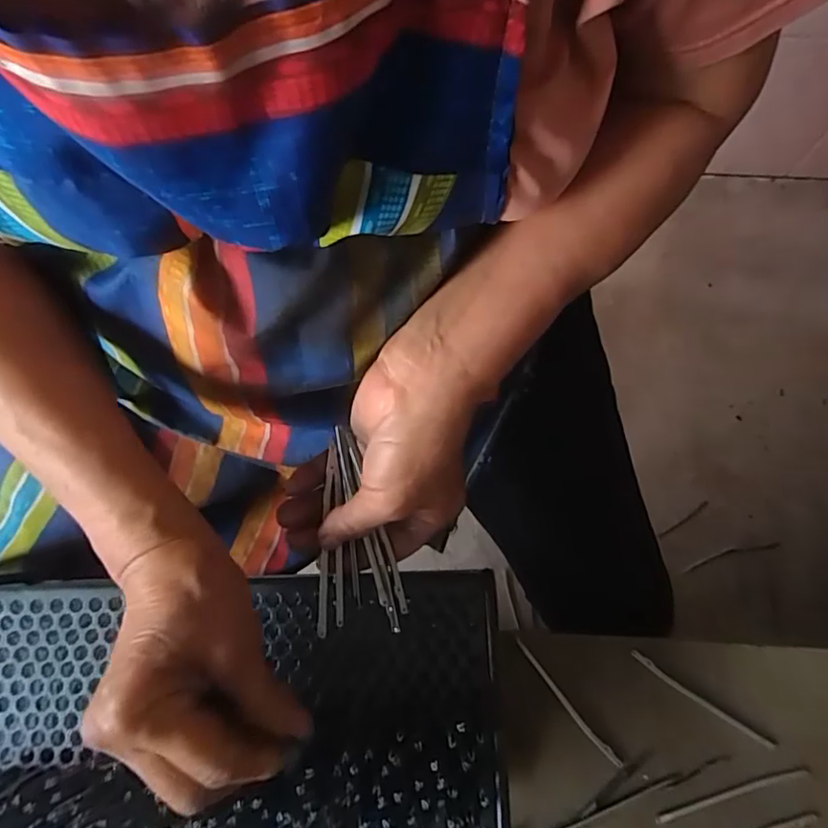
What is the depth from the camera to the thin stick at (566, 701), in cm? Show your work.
Edge pixels: (516, 643), (620, 769)
Actual size parallel to the image plane ≈ 11.6 cm
Apparent size = √((620 - 516)² + (769 - 643)²) = 163 px
Focal length ≈ 560 px
Distance from the camera = focal length × actual size / apparent size = 560 × 11.6 / 163 = 39.9 cm
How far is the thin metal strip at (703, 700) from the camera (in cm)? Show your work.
Edge pixels: (631, 653), (775, 749)
Actual size parallel to the image plane ≈ 12.1 cm
Apparent size = √((775 - 631)² + (749 - 653)²) = 173 px
Distance from the camera = focal length × actual size / apparent size = 560 × 12.1 / 173 = 39.2 cm
